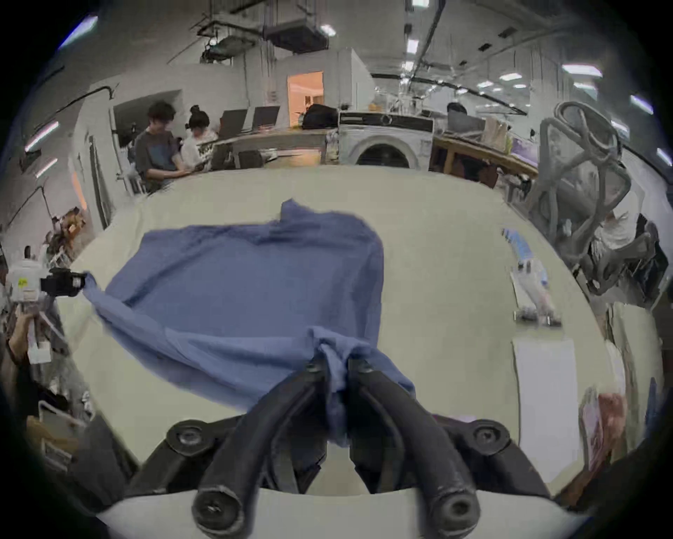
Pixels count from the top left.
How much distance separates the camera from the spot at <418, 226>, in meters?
0.432 meters.
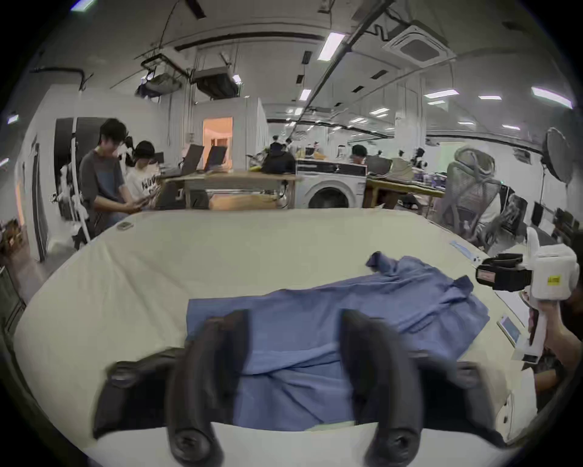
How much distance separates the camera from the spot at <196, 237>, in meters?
0.577 meters.
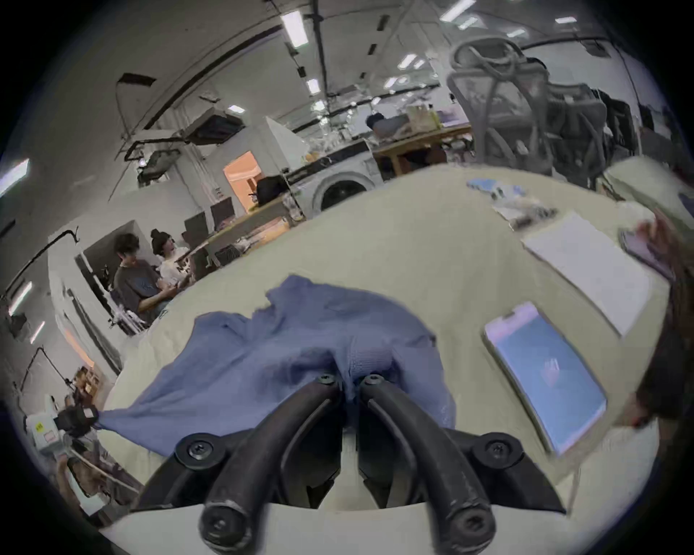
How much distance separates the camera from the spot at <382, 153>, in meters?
1.161 meters.
